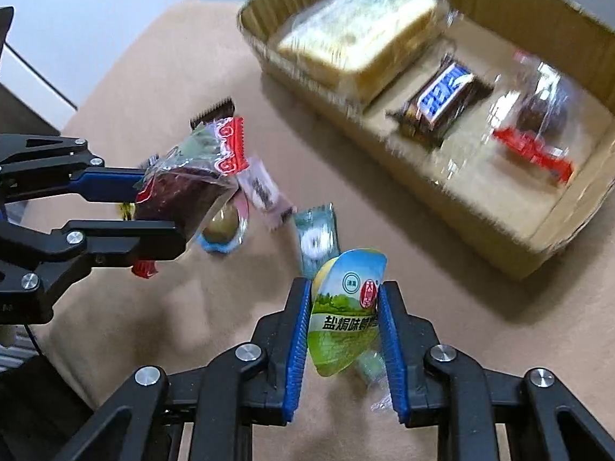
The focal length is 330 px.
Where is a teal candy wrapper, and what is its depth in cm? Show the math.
Pixel: (318, 237)
Endpoints: (296, 244), (337, 237)
Size in the image = √((337 - 296)² + (244 - 237)²) = 42 px
True size ≈ 2.5 cm
Depth = focal length × true size / size in the image = 330 × 2.5 / 42 = 19.6 cm
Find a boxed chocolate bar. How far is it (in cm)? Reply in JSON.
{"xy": [444, 95], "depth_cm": 18.7}
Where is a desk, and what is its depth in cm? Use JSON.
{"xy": [608, 350], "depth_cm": 13.0}
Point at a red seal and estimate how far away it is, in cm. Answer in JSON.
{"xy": [535, 150], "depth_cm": 16.4}
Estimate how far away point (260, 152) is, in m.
0.232
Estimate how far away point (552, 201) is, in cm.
16.6
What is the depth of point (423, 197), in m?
0.170
